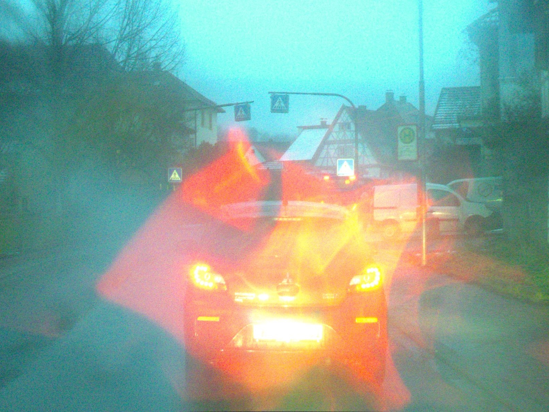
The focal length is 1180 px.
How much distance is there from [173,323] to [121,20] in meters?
31.4

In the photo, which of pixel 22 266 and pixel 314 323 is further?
pixel 22 266

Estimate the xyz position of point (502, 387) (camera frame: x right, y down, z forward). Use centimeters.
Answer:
(179, 142, 923)

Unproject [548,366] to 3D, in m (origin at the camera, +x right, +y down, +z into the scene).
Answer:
(2.35, 1.37, 10.09)

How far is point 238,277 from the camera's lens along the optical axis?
340 inches

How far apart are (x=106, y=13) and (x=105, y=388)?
97.8ft

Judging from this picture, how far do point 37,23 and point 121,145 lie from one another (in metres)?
25.1

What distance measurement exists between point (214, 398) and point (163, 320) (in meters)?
0.68

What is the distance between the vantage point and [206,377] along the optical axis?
8452 millimetres

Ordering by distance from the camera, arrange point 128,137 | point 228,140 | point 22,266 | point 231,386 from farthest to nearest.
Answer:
point 228,140 → point 128,137 → point 22,266 → point 231,386

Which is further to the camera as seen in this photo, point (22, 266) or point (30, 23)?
point (30, 23)

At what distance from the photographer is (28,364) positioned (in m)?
10.5

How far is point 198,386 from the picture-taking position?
846 cm

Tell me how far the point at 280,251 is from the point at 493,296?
8.70 m

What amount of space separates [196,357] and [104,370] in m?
1.92

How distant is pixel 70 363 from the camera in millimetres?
10607

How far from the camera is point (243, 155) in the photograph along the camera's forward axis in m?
72.2

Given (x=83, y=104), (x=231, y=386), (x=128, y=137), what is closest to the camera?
(x=231, y=386)

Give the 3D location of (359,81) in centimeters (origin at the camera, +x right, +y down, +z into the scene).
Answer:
(382, -554, 5281)

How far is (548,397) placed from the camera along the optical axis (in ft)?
28.1

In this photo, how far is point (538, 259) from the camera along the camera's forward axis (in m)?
20.5

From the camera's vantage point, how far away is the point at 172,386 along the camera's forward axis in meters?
8.53

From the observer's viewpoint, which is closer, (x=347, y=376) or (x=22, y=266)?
(x=347, y=376)
